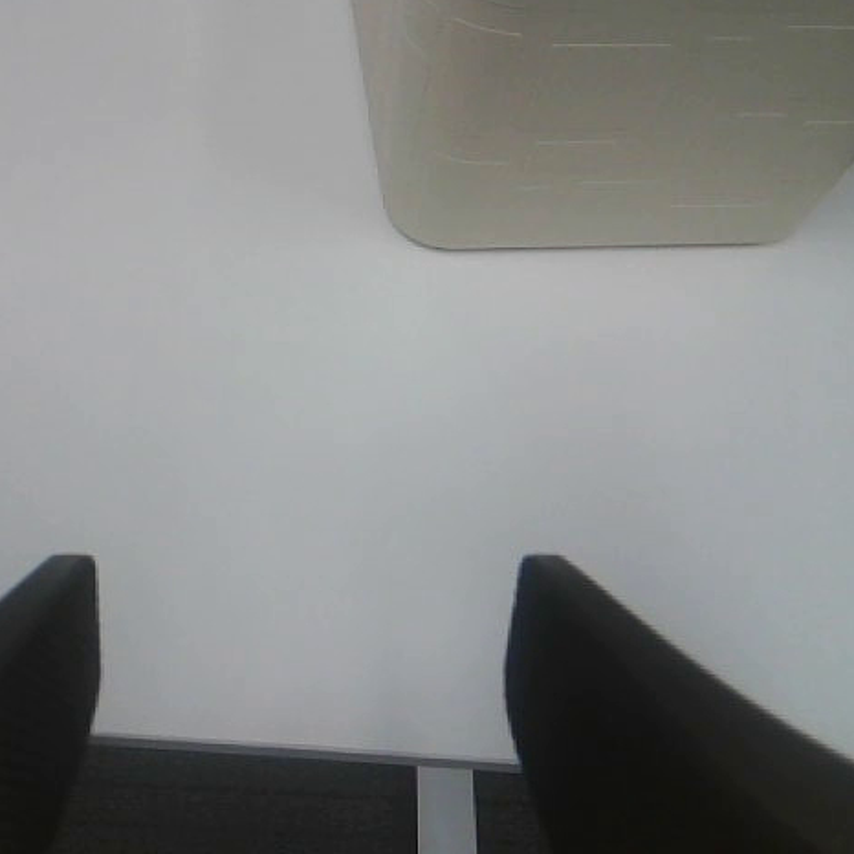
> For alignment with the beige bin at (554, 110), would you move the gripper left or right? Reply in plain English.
Right, judging by the image.
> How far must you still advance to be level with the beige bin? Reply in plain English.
Roughly 28.4 cm ahead of the tips.
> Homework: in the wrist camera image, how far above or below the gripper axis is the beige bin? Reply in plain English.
Should be 4.2 cm up.
